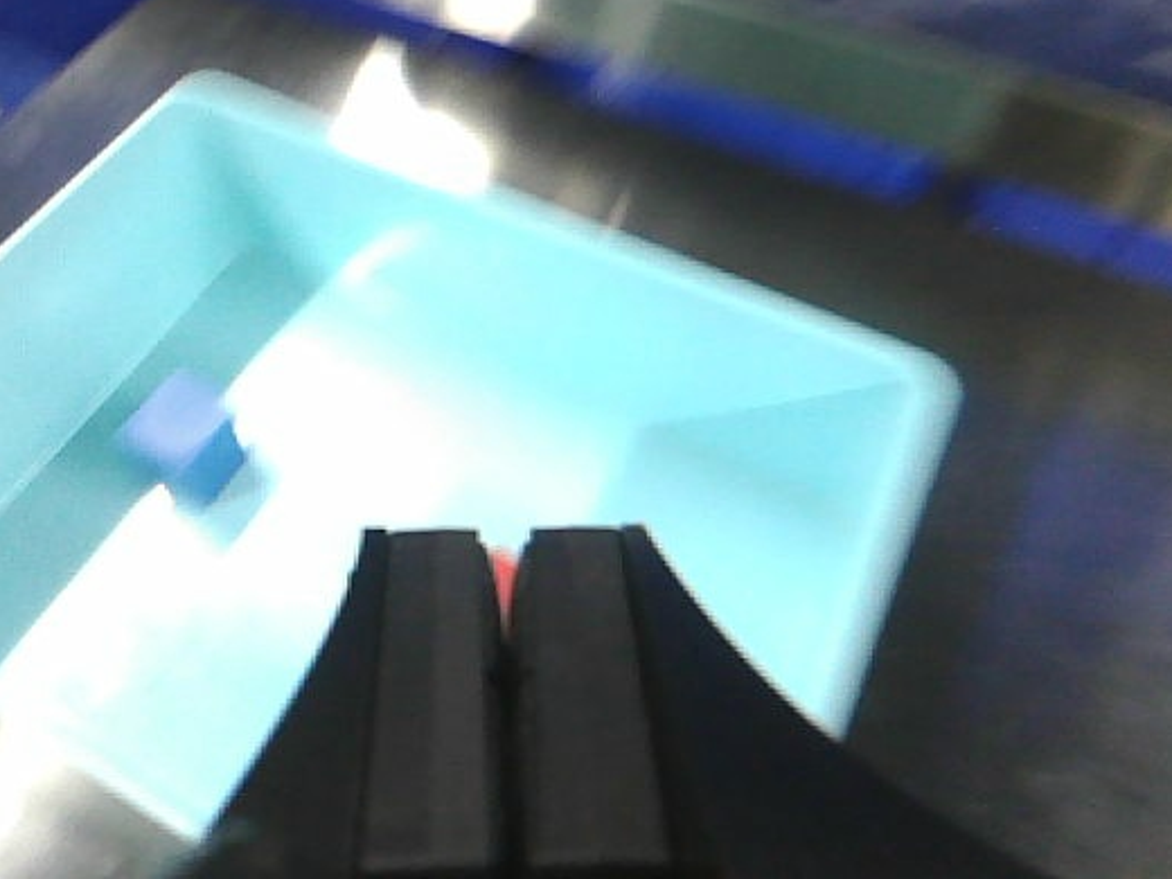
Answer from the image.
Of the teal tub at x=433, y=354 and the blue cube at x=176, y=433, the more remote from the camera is the teal tub.
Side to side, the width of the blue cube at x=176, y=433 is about 4.5 centimetres.
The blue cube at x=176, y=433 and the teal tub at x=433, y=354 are 11.7 centimetres apart.
